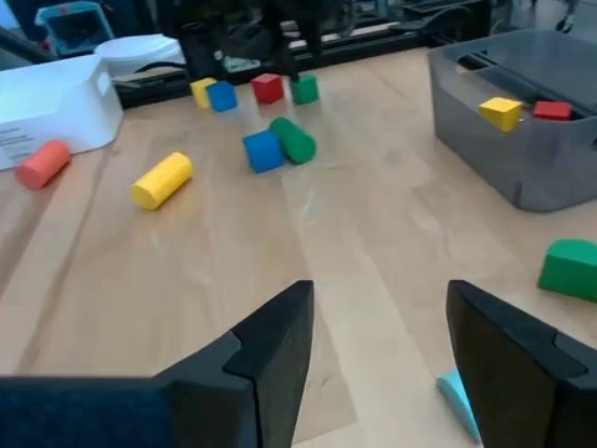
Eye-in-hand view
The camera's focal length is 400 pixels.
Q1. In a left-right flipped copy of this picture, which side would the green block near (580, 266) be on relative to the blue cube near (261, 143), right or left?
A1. left

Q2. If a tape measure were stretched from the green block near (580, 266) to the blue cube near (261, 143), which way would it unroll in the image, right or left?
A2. left

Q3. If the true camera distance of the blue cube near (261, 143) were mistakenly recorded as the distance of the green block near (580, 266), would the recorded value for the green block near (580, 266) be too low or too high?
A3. too high

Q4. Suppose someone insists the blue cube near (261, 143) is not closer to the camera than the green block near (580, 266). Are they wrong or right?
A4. right

